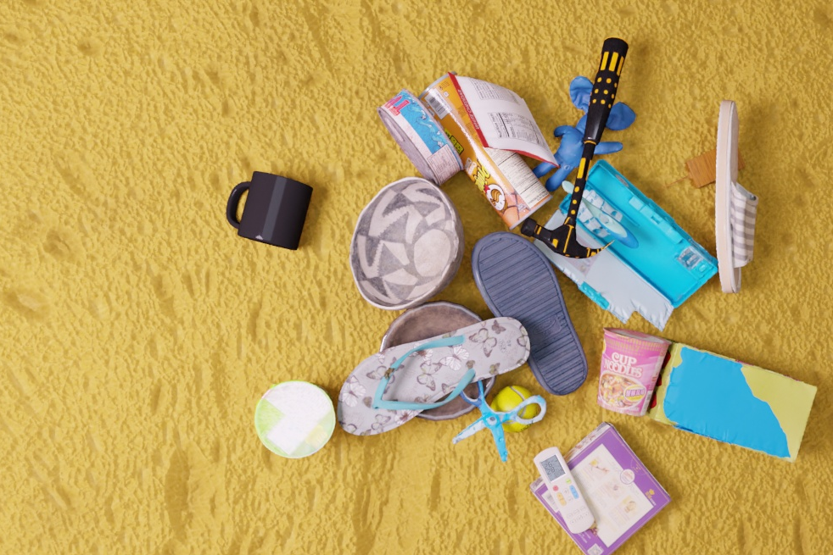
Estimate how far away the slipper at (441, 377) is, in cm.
99.9
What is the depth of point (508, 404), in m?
1.050
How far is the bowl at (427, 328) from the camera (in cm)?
106.6
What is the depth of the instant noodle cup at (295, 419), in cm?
102.3
